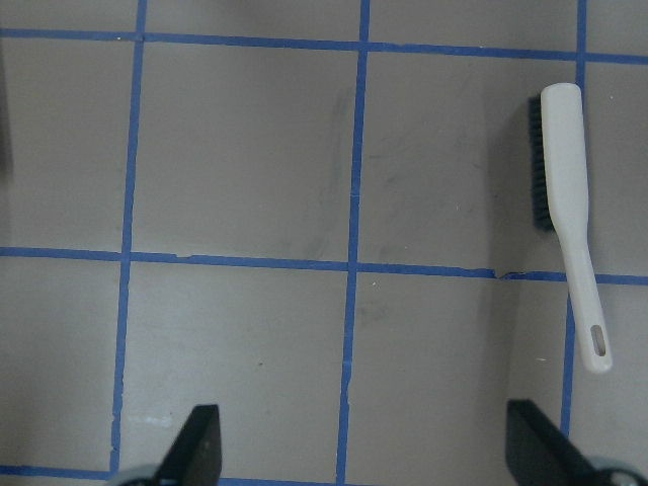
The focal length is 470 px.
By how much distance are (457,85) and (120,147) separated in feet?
1.216

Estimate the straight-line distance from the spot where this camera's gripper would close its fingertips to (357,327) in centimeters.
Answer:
34.9

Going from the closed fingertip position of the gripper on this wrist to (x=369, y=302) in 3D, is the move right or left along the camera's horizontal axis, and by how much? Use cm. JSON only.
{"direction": "right", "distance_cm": 3.1}

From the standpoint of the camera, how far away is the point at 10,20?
0.508 metres

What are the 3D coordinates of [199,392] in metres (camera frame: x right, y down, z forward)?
(-0.141, 0.165, 0.506)

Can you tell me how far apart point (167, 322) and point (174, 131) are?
208mm

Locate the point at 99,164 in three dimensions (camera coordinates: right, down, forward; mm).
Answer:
(-250, -82, 507)

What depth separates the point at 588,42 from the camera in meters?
0.508

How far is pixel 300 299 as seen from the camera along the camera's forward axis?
19.95 inches

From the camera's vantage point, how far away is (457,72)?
50.8cm

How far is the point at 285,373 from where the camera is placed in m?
0.506

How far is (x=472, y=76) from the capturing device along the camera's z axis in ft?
1.666

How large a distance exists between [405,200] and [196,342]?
0.273 m

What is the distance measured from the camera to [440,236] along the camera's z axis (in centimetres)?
50.7

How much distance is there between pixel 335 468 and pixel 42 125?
0.490 meters

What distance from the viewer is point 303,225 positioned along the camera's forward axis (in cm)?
50.7

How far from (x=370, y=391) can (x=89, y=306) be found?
31.7 cm

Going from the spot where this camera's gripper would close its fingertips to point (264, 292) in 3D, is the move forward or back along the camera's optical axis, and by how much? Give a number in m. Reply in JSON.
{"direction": "forward", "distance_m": 0.347}

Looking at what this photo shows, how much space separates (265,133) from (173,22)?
0.515ft

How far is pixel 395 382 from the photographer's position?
506 millimetres

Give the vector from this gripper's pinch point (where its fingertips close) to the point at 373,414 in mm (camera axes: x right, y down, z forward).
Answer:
(36, 129, 346)

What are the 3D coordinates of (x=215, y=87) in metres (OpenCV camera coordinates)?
(-0.125, -0.165, 0.508)
